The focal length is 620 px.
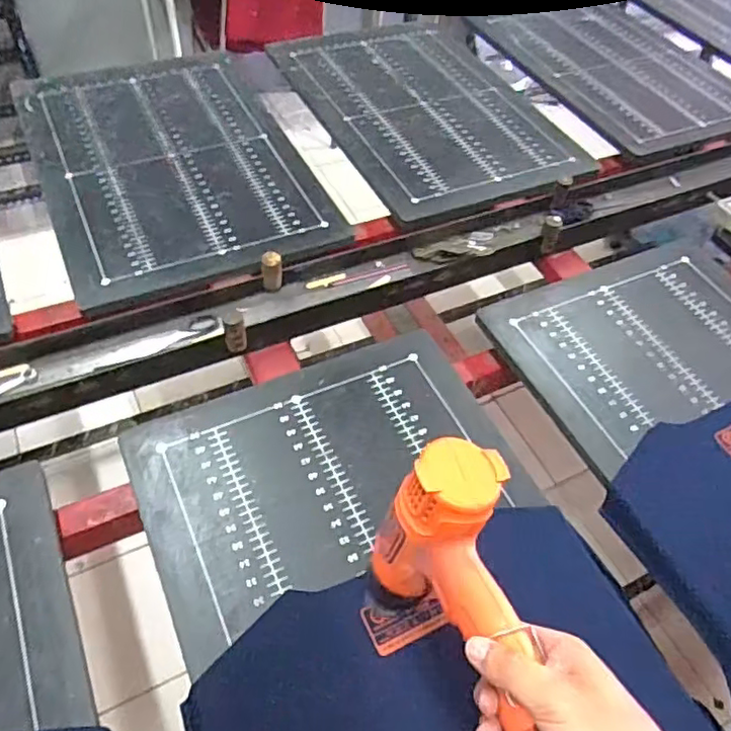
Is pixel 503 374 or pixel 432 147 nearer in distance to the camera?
pixel 503 374

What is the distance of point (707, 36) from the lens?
1.63 m

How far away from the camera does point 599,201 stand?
3.371ft

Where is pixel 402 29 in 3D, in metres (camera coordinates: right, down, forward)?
(0.085, -0.775, 1.436)

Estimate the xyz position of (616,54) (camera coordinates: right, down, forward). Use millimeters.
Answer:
(574, -713, 1423)

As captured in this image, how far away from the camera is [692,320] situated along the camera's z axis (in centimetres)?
87.7

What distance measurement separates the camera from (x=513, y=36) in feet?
4.83

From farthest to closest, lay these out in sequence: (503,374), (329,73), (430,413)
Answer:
1. (329,73)
2. (503,374)
3. (430,413)

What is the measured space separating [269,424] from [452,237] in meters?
0.43

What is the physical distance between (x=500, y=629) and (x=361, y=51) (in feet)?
4.15

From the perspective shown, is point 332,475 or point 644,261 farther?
point 644,261

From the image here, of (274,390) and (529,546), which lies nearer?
(529,546)

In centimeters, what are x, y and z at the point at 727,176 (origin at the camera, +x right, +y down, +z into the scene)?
(63.5, -33.1, 109.0)

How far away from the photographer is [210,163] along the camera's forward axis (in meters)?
1.03

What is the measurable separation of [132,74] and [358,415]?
35.38 inches

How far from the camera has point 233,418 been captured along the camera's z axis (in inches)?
28.47

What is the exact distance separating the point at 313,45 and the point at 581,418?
3.327ft

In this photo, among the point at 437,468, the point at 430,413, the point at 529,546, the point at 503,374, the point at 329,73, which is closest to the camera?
the point at 437,468

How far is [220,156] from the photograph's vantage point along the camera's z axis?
1.04 meters

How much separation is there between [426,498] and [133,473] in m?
0.38

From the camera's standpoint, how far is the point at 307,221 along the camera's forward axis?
0.95m

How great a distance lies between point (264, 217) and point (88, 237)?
0.25m

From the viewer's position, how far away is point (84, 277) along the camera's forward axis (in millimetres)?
836
